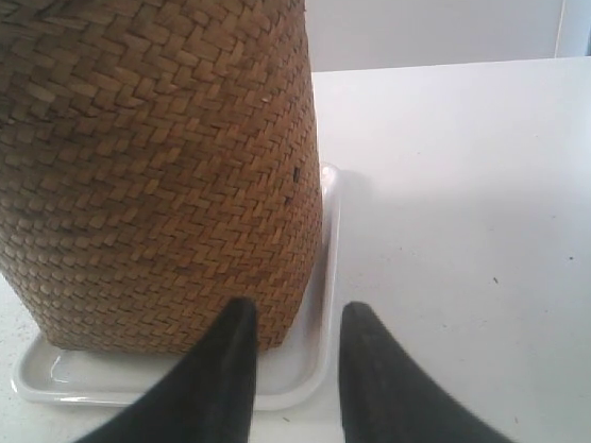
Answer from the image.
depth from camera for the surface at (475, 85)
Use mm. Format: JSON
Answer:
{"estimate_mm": 619}
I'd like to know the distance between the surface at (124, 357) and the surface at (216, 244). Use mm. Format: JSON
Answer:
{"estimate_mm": 129}
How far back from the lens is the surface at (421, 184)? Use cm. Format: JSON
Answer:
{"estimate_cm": 46.3}
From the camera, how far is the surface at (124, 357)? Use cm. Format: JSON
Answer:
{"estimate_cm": 34.2}
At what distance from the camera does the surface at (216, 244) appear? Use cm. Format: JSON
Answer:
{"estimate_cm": 26.3}
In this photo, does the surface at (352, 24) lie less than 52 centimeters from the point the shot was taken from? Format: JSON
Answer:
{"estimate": false}
